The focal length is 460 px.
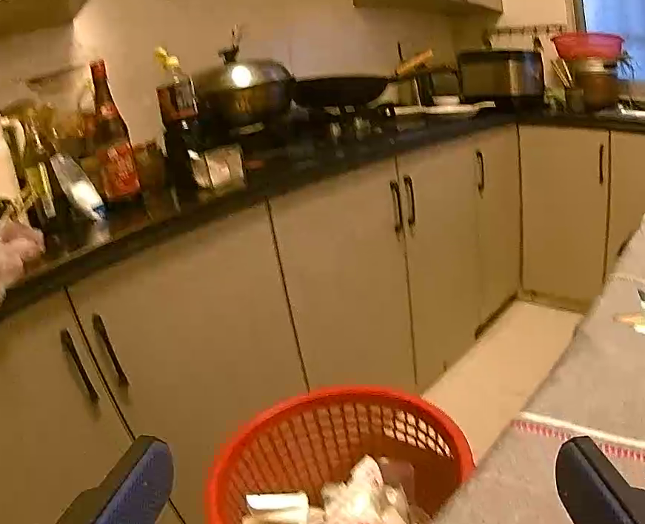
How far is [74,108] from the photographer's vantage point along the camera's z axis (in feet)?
3.099

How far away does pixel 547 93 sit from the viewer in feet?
5.339

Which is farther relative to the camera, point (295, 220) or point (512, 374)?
point (512, 374)

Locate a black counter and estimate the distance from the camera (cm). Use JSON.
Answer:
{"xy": [173, 211], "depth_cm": 70.3}

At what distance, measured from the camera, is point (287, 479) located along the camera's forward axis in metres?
0.407

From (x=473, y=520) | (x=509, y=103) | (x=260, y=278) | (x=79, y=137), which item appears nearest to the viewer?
(x=473, y=520)

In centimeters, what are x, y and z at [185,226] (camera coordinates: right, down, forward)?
(-22.1, -6.0, 71.3)

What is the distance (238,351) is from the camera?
834 millimetres

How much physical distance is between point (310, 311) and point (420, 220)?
0.423m

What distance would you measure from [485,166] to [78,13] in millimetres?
1277

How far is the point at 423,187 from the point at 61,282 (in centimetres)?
90.1

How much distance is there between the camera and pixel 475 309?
1517 mm

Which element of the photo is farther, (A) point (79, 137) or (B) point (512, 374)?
(B) point (512, 374)

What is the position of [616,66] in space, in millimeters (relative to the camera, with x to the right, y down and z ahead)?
(1183, -852, 1481)

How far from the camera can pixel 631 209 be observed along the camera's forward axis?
1320 mm

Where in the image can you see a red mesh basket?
[249, 445]

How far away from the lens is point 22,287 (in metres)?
0.536

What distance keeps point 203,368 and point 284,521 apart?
501 mm

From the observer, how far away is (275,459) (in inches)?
15.71
